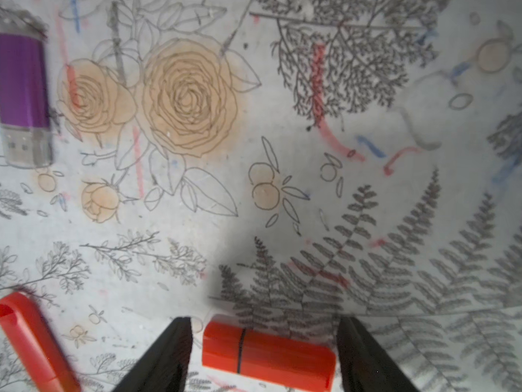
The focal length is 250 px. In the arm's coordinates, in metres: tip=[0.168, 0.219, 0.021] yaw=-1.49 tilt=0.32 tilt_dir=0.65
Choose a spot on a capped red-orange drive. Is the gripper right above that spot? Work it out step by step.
Capped red-orange drive: pixel (268, 355)
Where the gripper would land: (270, 311)
Offset right in the picture ~ 0.000 m
Offset up in the picture ~ -0.015 m
Picture right, in the arm's axes = (cos(yaw), sin(yaw)) = (cos(-1.49), sin(-1.49)) = (0.081, -0.997)
Picture up, in the arm's axes = (-sin(yaw), cos(yaw)) = (0.997, 0.081)
Move = offset right * picture right + offset up * picture up = 0.000 * (0.081, -0.997) + (-0.015) * (0.997, 0.081) = (-0.015, -0.001) m
New position = tip + move = (0.168, 0.219) + (-0.015, -0.001) = (0.153, 0.218) m
Length of the move = sqrt((-0.015)**2 + (-0.001)**2) = 0.015 m
Lined up (within 0.02 m)? 0.015 < 0.02, so yes
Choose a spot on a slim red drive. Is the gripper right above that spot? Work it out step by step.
Slim red drive: pixel (35, 352)
Where the gripper would land: (270, 311)
Offset right in the picture ~ -0.117 m
Offset up in the picture ~ -0.031 m
Picture right, in the arm's axes = (cos(yaw), sin(yaw)) = (cos(-1.49), sin(-1.49)) = (0.081, -0.997)
Picture up, in the arm's axes = (-sin(yaw), cos(yaw)) = (0.997, 0.081)
Move = offset right * picture right + offset up * picture up = -0.117 * (0.081, -0.997) + (-0.031) * (0.997, 0.081) = (-0.040, 0.114) m
New position = tip + move = (0.168, 0.219) + (-0.040, 0.114) = (0.128, 0.333) m
Length of the move = sqrt((-0.040)**2 + 0.114**2) = 0.121 m
Lined up (within 0.02 m)? 0.121 >= 0.02, so no
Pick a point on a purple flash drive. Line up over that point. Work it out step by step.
Purple flash drive: pixel (21, 89)
Where the gripper would land: (270, 311)
Offset right in the picture ~ -0.096 m
Offset up in the picture ~ 0.083 m
Picture right, in the arm's axes = (cos(yaw), sin(yaw)) = (cos(-1.49), sin(-1.49)) = (0.081, -0.997)
Picture up, in the arm's axes = (-sin(yaw), cos(yaw)) = (0.997, 0.081)
Move = offset right * picture right + offset up * picture up = -0.096 * (0.081, -0.997) + 0.083 * (0.997, 0.081) = (0.075, 0.102) m
New position = tip + move = (0.168, 0.219) + (0.075, 0.102) = (0.243, 0.321) m
Length of the move = sqrt(0.075**2 + 0.102**2) = 0.127 m
Already lined up (within 0.02 m)? 0.127 >= 0.02, so no
